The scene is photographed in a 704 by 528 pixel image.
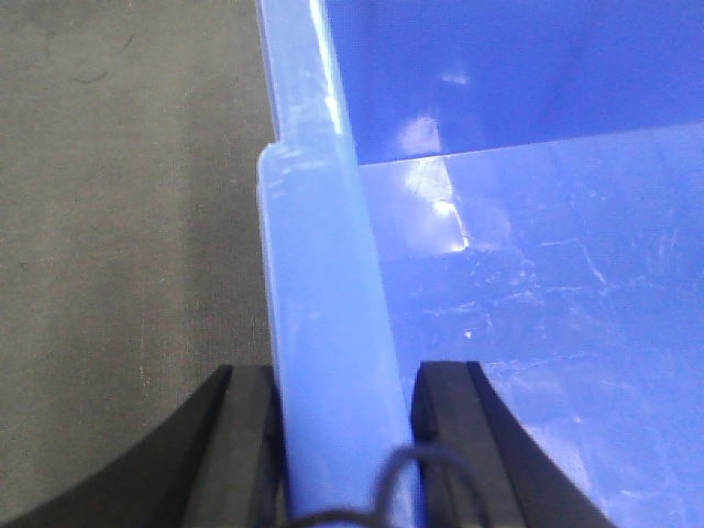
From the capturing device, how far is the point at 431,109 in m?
0.29

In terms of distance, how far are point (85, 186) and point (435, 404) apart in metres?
0.53

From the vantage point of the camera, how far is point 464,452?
8.1cm

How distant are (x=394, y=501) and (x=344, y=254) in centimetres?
4.6

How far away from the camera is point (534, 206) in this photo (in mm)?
312

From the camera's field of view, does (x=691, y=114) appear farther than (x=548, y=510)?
Yes

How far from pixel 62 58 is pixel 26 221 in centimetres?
22.4

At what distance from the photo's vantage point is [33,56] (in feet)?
2.08

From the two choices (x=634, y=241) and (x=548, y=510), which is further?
(x=634, y=241)

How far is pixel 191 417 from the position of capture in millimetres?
89

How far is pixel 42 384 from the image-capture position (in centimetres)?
43.8

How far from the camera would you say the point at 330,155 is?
0.12 metres

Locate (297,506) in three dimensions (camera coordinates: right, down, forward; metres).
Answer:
(-0.007, 0.043, 0.088)

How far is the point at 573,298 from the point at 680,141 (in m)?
0.13

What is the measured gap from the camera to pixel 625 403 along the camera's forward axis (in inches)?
10.42

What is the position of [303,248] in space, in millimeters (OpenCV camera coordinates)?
(-7, 2, 112)

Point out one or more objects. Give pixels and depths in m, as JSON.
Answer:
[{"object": "belt", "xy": [121, 221], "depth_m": 0.524}, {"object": "blue bin", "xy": [529, 274], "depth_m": 0.291}]
